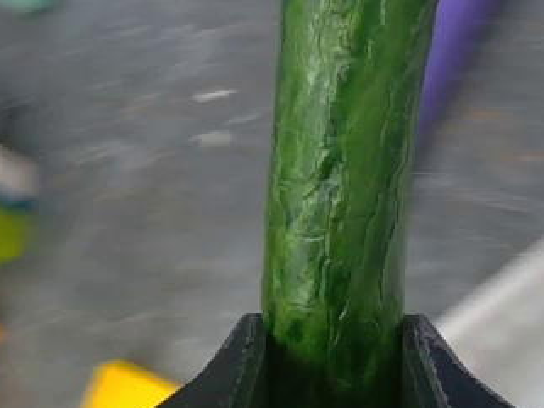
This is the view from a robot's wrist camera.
* **the surface at x=322, y=12 observed depth:** 118 millimetres
* **straight-line distance the surface at x=322, y=12 to the surface at x=288, y=183:** 28 millimetres
* **sensor-to-surface at x=358, y=354 distance:** 124 millimetres
* **distance camera to the surface at x=66, y=38:** 429 millimetres
* **depth to the surface at x=541, y=146:** 318 millimetres
